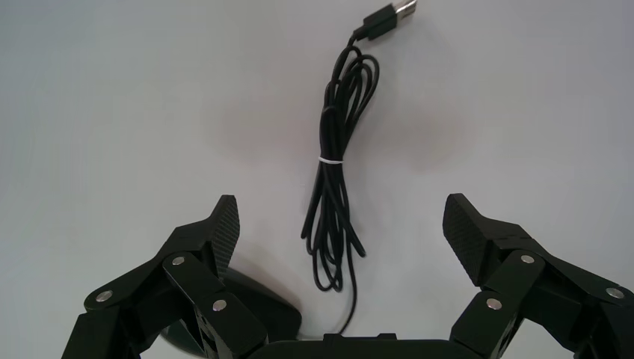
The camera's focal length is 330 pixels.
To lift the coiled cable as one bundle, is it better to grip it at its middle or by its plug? Middle
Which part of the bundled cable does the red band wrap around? The band is white, not red, and it wraps around the middle of the bundle.
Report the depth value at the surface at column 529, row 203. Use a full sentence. The distance between the lens and the surface at column 529, row 203 is 20.0 cm.
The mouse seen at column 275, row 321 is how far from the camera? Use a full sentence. The z-distance from the camera to the mouse seen at column 275, row 321 is 23.1 cm.
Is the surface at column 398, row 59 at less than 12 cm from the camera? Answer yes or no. no
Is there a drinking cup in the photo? No, there is no drinking cup in view.
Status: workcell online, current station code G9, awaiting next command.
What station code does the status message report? The reported station code is G9.
